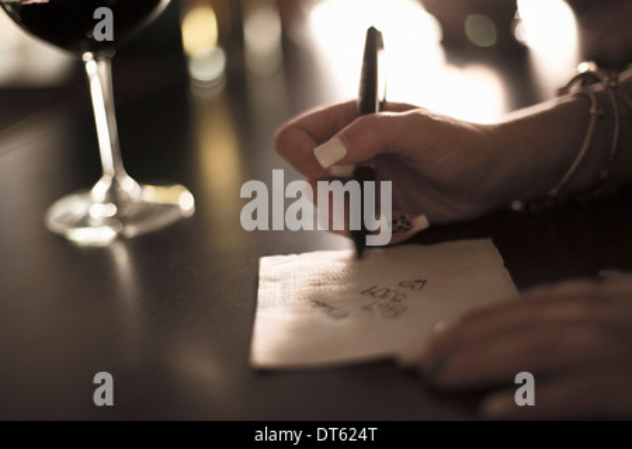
> Compare the wine glass base with the pen at 370,105 and say which is bigger. Use a full sentence.
Between the wine glass base and the pen at 370,105, the one that would be longer end to end is the pen.
> Out of the white paper napkin and the wine glass base, which one is the farther away? Use a full sentence.
Measured from the camera, the farther of the white paper napkin and the wine glass base is the wine glass base.
> distance camera the beaded bracelet at 596,115
Use a full sentence.
Judging by eye, the beaded bracelet at 596,115 is 63 cm from the camera.
> How much does the beaded bracelet at 596,115 measure along its longest side? Use a full sentence.
The longest visible dimension of the beaded bracelet at 596,115 is 7 cm.
> How far is it from the beaded bracelet at 596,115 over to the pen at 370,105? Use a full sentence.
Going straight from the beaded bracelet at 596,115 to the pen at 370,105 covers 13 cm.
